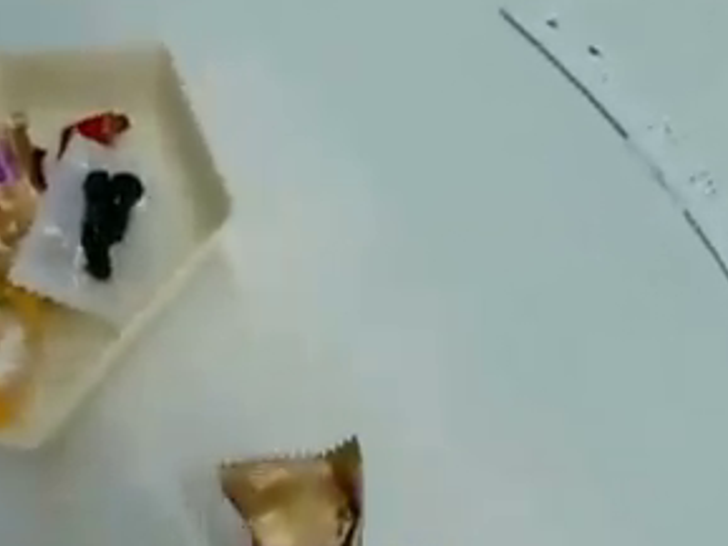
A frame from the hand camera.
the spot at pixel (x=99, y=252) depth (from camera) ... 19.7 centimetres
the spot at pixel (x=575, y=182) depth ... 27.0 centimetres
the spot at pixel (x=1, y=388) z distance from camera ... 17.3 centimetres
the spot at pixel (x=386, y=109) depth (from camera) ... 27.7 centimetres
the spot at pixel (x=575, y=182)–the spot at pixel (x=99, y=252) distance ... 23.5 centimetres
